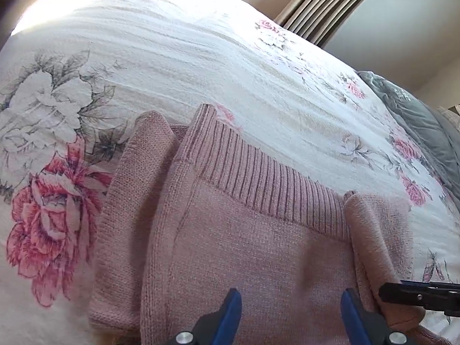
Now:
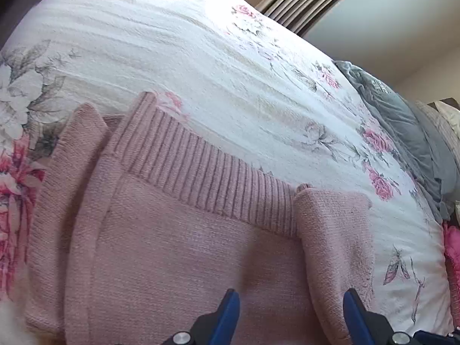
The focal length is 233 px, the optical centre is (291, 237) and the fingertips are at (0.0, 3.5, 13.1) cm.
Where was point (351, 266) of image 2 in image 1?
[395, 266]
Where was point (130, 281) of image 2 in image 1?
[205, 279]
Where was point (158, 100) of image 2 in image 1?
[217, 112]
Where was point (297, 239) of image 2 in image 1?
[348, 242]
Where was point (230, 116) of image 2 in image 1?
[276, 129]
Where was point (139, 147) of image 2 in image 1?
[207, 155]
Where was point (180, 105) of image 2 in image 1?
[231, 118]
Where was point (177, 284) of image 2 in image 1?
[248, 282]
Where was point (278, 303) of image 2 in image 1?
[335, 300]
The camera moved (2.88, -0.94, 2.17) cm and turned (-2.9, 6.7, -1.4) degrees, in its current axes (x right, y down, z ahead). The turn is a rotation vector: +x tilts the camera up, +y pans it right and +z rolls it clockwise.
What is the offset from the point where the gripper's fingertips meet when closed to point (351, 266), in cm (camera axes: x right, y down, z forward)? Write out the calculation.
Same point in image 1: (395, 266)
Lens distortion: too large to triangulate
Estimated depth: about 23.2 cm
Right of the camera: about 6.2 cm
Down from the camera: about 2.9 cm
Offset = (right, down, depth) - fingertips = (6.2, 2.9, 23.2) - (0.0, 3.5, 13.1) = (6.2, -0.6, 10.1) cm
Between the fingers? no
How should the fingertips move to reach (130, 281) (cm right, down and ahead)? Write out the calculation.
Same point in image 1: (205, 279)
Lens distortion: too large to triangulate
Estimated depth: about 13.0 cm
Right of the camera: about -11.1 cm
Down from the camera: about 3.0 cm
Offset = (right, down, depth) - fingertips = (-11.1, 3.0, 13.0) - (0.0, 3.5, 13.1) = (-11.1, -0.5, -0.1) cm
Between the fingers? no
